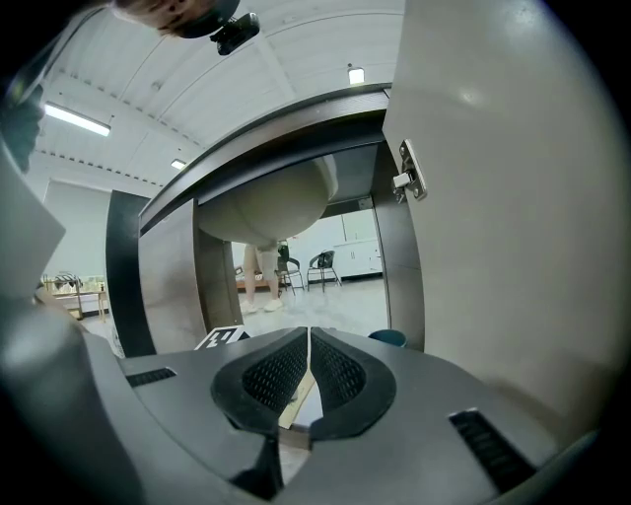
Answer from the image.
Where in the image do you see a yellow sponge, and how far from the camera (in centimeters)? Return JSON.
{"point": null, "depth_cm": null}

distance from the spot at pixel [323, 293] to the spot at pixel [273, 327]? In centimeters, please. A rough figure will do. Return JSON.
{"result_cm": 118}

